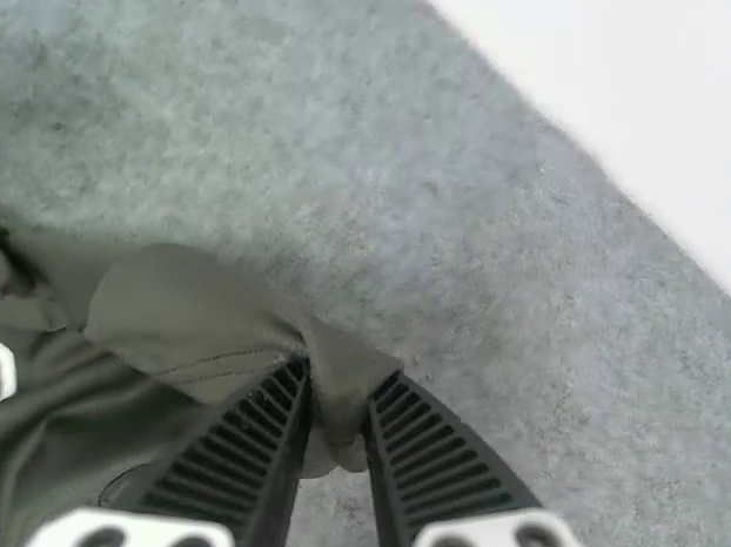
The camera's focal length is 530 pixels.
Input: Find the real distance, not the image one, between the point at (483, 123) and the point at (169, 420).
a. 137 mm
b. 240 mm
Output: b.
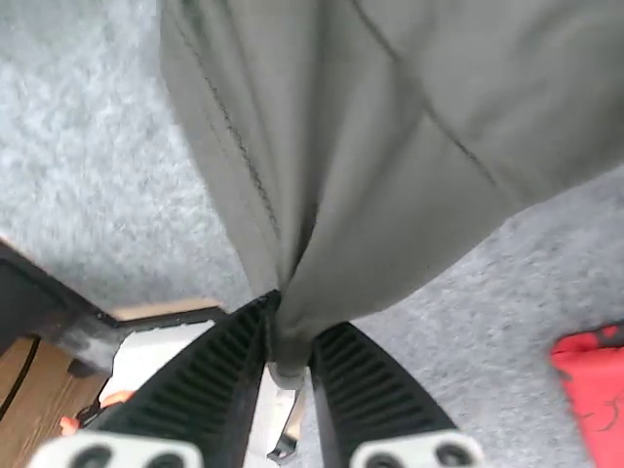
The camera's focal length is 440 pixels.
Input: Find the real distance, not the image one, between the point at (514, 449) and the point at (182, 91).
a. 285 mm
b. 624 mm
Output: a.
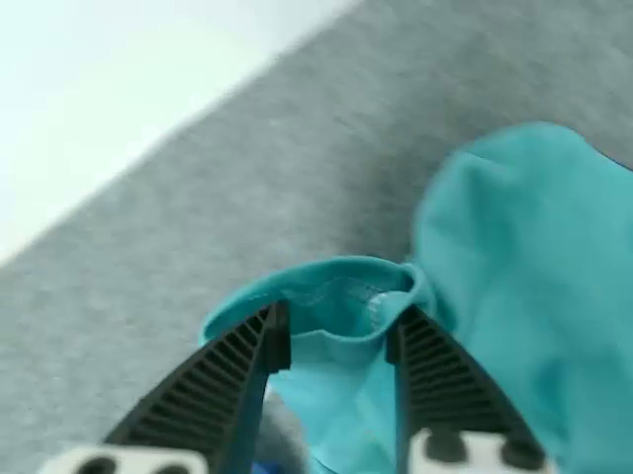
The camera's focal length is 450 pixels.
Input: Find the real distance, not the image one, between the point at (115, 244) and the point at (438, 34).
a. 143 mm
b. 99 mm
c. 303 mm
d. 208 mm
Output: c.
